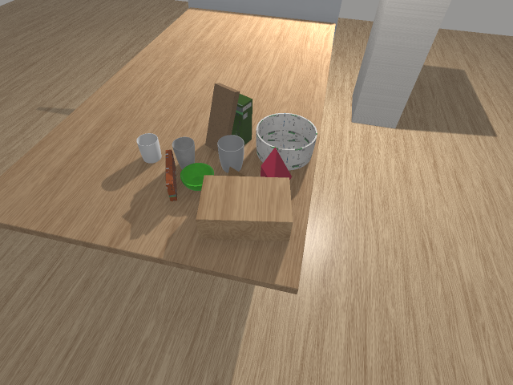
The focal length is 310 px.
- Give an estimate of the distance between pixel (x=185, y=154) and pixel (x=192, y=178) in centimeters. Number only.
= 8
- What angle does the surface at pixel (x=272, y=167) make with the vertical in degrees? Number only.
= 35
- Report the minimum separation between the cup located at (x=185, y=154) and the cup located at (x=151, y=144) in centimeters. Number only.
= 6
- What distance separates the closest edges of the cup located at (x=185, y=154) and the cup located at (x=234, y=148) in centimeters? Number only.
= 7
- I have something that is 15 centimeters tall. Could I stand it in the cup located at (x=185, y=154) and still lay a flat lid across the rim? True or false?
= false
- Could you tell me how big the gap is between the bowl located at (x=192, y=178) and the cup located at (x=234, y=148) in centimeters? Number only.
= 4
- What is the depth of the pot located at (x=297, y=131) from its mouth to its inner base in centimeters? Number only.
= 9
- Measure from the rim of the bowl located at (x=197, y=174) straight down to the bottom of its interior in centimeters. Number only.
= 4
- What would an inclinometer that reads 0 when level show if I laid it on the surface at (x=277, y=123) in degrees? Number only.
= 88
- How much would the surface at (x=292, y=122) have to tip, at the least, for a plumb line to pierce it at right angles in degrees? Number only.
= 89
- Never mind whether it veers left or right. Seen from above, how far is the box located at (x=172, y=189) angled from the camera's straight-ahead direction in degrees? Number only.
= 13
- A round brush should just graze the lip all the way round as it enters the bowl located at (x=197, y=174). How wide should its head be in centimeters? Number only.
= 9
